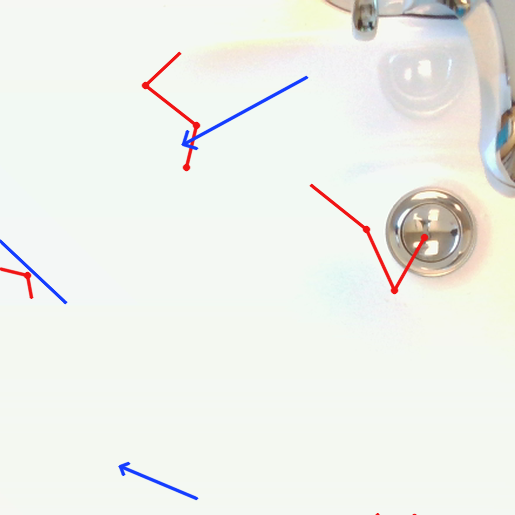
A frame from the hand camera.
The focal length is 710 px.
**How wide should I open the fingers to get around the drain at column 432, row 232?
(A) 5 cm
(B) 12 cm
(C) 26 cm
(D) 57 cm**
(A) 5 cm

